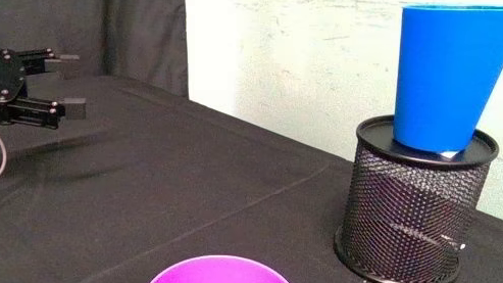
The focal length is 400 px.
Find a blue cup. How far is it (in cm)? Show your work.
Location: (454, 50)
Endpoints: (451, 151), (463, 6)
Apparent span = sqrt((463 - 451)^2 + (151 - 6)^2) = 145 px
Actual span: about 8.3 cm
Depth = focal length * actual span / apparent span = 400 * 8.3 / 145 = 22.9 cm
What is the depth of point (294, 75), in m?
0.856
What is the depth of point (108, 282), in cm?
28.7
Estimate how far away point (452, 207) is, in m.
0.243
